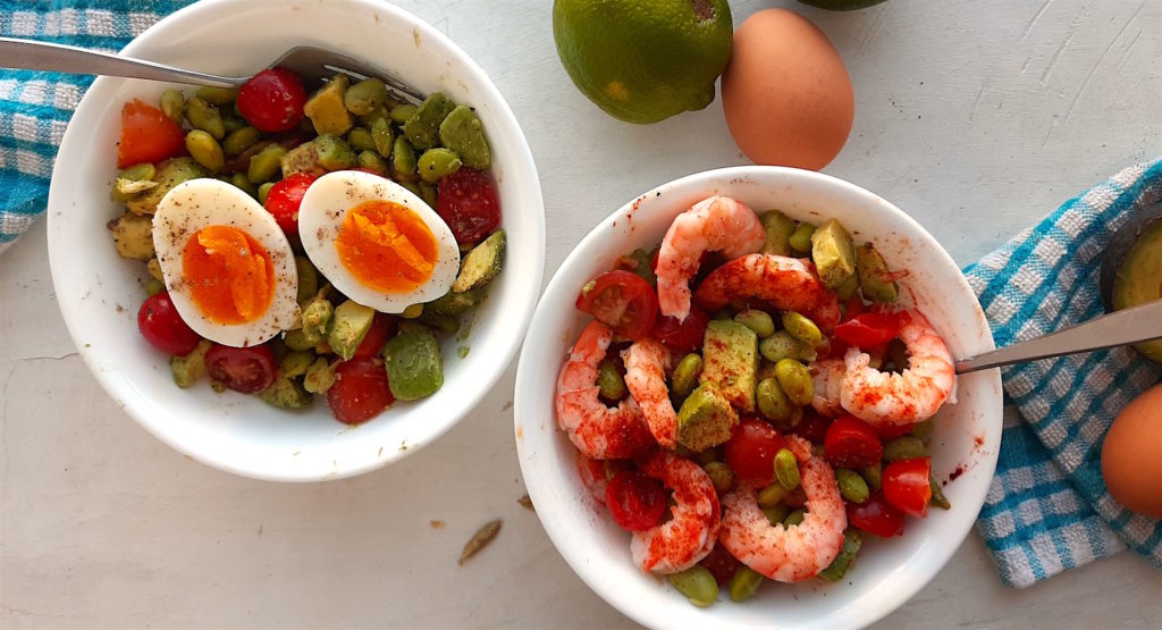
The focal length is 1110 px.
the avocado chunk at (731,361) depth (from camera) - 35 centimeters
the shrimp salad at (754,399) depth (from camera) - 35 centimeters
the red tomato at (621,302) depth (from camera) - 35 centimeters
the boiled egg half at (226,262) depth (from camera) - 36 centimeters
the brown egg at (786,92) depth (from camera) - 36 centimeters
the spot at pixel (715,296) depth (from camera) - 35 centimeters
